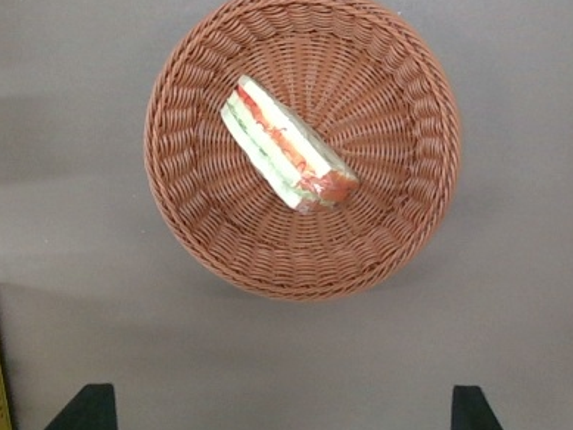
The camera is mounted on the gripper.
What's the straight distance from the basket at 187,211 over to pixel 542,58? In centimeters, please. Roughly is fine.
My estimate is 38 centimetres.
How far away does the basket at 187,211 sit from the point where this was shot? In centimeters, please. Roughly is fine.
Estimated at 57 centimetres.
I want to know how far pixel 542,58 is from the camera. In centimeters, please. Roughly is fine.
Approximately 55 centimetres.
what is distance of pixel 313,311 to the camera
In centimeters, please. Roughly is fine.
Somewhere near 63 centimetres.
Looking at this photo, is pixel 127,304 or pixel 427,142 farther from where the picture was taken?
Pixel 127,304.
From this vantage point, how far off is pixel 221,302? In centimeters, please. Roughly is fine.
Roughly 63 centimetres.
What's the camera's distance to pixel 33,333? In centimeters, please. Roughly is fine.
65 centimetres from the camera.
Camera distance of pixel 413,414? In centimeters, please. Roughly is fine.
The depth is 65 centimetres.
